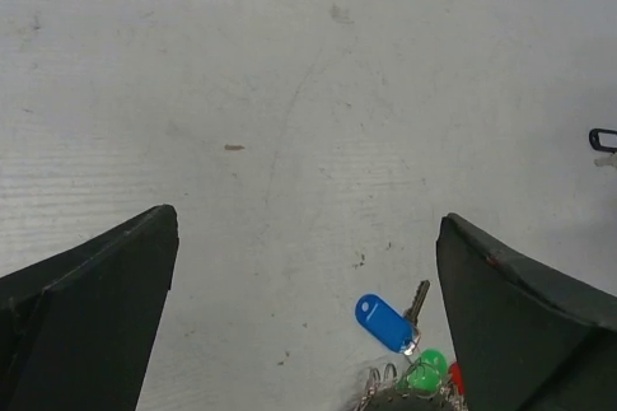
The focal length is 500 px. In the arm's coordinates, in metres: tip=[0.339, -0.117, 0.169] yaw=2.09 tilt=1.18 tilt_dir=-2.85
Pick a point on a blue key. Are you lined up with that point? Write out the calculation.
Blue key: at (377, 316)
Spot straight below the gripper: (183, 249)
Offset right in the image ≈ 0.129 m
Offset up in the image ≈ -0.038 m
Image right, in the arm's axes = (cos(yaw), sin(yaw)) = (cos(2.09), sin(2.09)) = (-0.496, 0.868)
Image up, in the arm's axes = (-sin(yaw), cos(yaw)) = (-0.868, -0.496)
Move = offset right · image right + offset up · image up = 0.129 · (-0.496, 0.868) + (-0.038) · (-0.868, -0.496) = (-0.031, 0.131) m
Target = tip + move = (0.339, -0.117) + (-0.031, 0.131) = (0.308, 0.014) m
Distance to move = √((-0.031)² + 0.131²) = 0.135 m
Lined up (within 0.02 m)? 0.135 ≥ 0.02, so no
